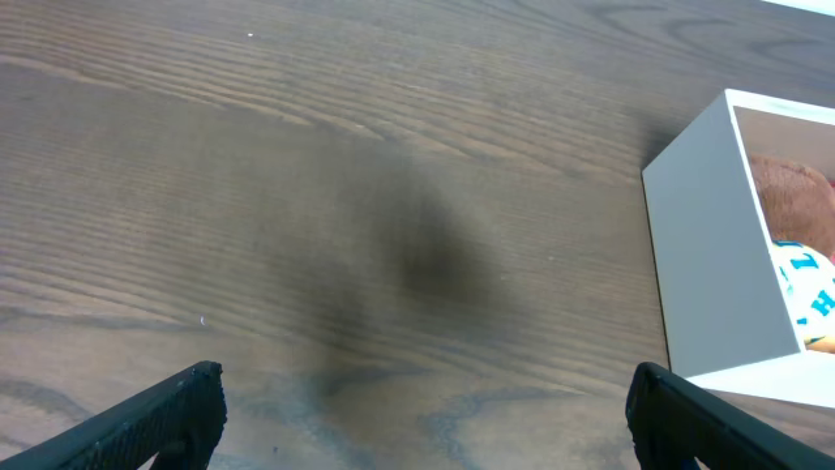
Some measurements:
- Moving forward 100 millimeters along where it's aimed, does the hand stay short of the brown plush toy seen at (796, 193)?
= yep
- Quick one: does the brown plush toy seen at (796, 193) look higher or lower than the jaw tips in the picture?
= higher
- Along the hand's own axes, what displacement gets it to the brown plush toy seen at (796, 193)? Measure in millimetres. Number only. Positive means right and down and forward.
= (249, 25, 192)
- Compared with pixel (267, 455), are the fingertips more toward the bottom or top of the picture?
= top
